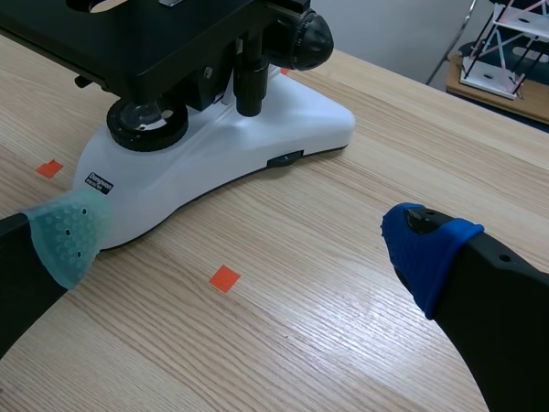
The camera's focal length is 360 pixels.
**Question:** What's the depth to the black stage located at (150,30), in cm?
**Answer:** 18.6 cm

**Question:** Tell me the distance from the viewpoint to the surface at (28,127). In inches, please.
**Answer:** 15.2 in

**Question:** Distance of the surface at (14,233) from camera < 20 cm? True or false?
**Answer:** true

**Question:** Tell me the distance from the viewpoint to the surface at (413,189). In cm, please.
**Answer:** 39.2 cm

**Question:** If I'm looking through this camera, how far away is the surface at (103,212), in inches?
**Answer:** 4.3 in

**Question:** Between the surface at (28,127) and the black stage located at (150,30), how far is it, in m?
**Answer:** 0.287 m

